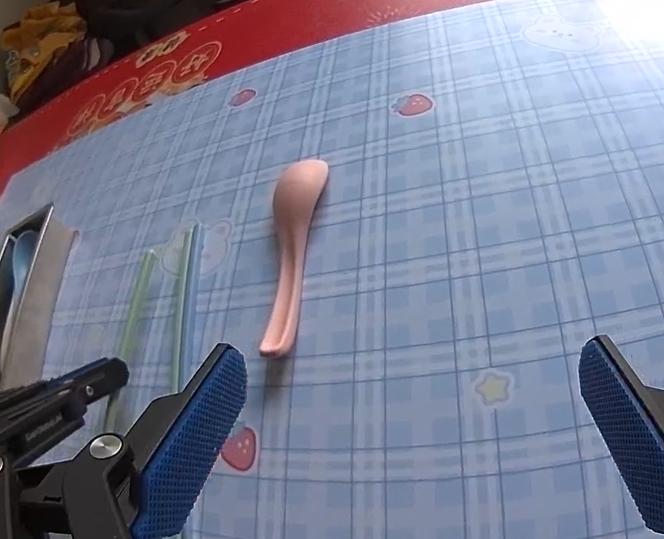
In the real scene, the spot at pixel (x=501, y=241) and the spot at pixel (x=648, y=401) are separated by 16.5 centimeters, point to point.
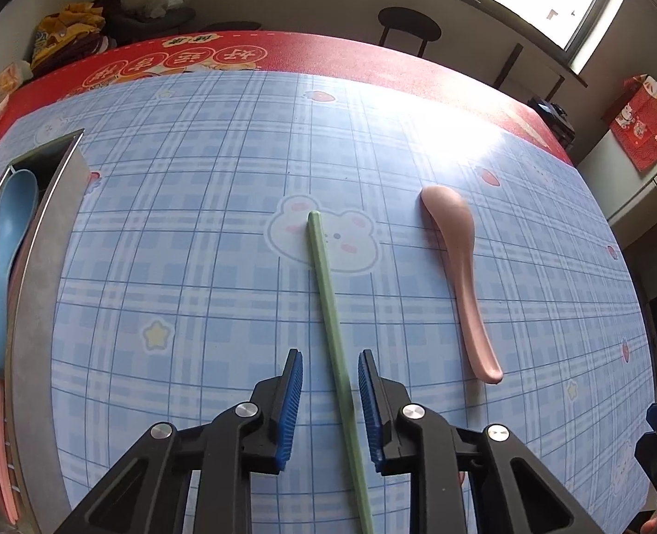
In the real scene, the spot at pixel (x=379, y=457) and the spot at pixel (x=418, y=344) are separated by 8.8 centimeters, point to point.
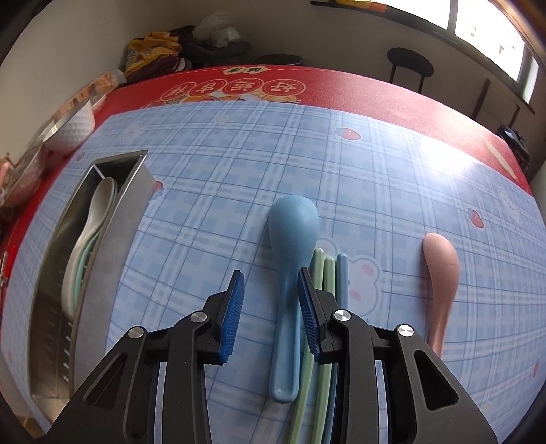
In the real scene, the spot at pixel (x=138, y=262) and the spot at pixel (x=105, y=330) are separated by 6.7 centimeters, point to point.
